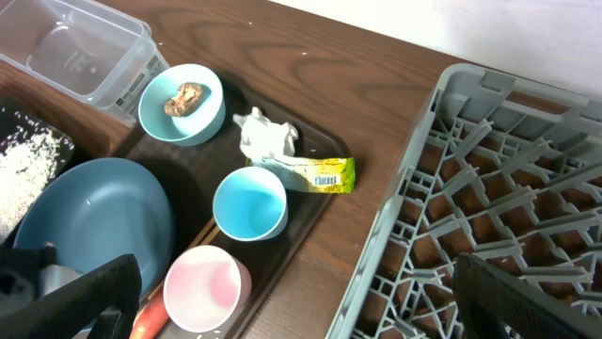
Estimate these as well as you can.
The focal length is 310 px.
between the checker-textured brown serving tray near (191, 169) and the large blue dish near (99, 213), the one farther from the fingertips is the large blue dish.
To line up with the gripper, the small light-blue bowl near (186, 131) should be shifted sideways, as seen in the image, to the right.
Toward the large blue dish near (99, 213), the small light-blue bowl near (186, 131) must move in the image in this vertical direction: down.
